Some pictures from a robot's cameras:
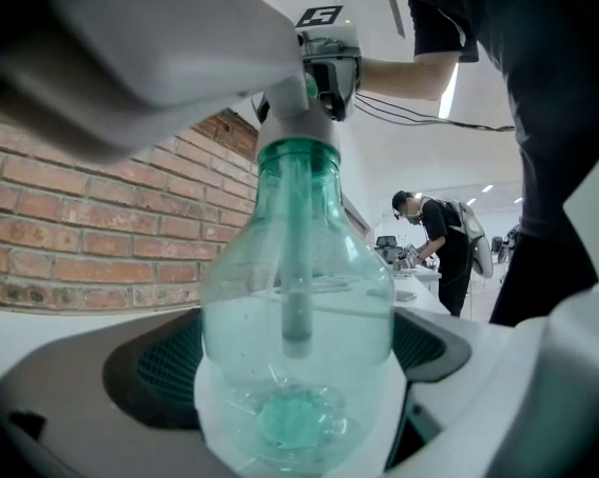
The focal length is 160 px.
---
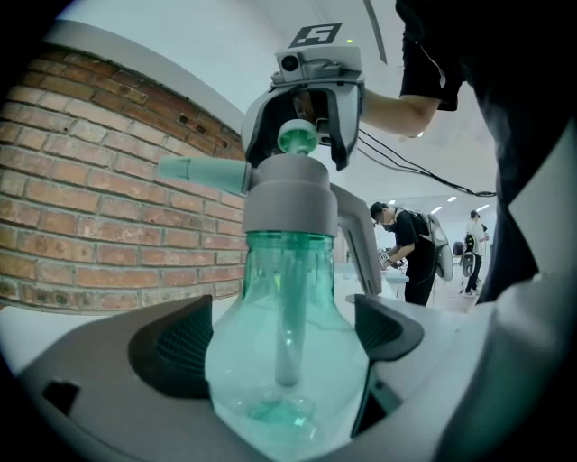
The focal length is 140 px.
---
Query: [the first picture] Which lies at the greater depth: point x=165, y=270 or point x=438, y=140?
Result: Point x=438, y=140.
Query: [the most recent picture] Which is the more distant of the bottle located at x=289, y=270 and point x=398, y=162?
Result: Point x=398, y=162.
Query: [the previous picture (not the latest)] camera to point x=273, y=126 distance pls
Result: ~9.8 centimeters.
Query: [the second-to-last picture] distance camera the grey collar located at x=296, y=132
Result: ~8.6 centimeters.
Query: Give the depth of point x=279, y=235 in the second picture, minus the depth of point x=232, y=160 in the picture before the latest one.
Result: -44.1 centimeters.
